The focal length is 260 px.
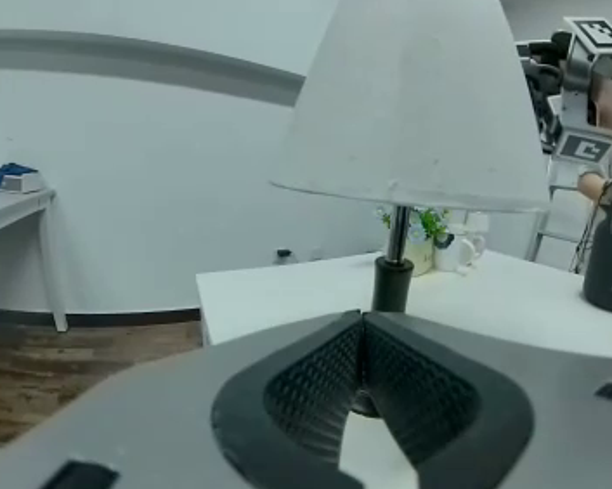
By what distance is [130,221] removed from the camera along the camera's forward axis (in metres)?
1.311

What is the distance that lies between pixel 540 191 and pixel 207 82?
5.042 feet

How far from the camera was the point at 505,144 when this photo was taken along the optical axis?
98mm

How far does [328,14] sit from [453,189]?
5.683ft

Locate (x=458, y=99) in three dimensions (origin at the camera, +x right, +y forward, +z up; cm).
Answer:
(7.1, 9.7, 6.7)

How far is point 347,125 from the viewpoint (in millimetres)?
117

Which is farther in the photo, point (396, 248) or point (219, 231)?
point (219, 231)

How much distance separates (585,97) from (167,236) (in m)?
1.641

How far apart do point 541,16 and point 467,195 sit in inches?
111.96

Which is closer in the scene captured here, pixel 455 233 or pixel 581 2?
pixel 455 233

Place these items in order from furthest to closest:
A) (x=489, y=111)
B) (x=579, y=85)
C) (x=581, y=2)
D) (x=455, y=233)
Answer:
(x=581, y=2), (x=455, y=233), (x=579, y=85), (x=489, y=111)

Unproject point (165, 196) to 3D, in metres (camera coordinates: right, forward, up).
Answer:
(-0.750, 1.345, 0.223)

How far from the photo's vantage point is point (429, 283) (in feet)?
1.646

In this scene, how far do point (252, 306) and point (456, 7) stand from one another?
16.65 inches

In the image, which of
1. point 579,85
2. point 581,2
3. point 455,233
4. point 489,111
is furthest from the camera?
point 581,2

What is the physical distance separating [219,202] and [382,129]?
1.468 m

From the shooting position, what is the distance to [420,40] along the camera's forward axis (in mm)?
98

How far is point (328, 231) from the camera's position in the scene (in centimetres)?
183.1

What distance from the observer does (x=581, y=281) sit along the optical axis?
1.435ft

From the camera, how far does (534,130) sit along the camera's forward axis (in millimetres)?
108

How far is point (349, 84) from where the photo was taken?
11.8 cm

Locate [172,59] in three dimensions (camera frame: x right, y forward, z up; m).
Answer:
(-0.742, 1.110, 0.898)

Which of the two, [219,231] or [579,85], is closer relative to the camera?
[579,85]
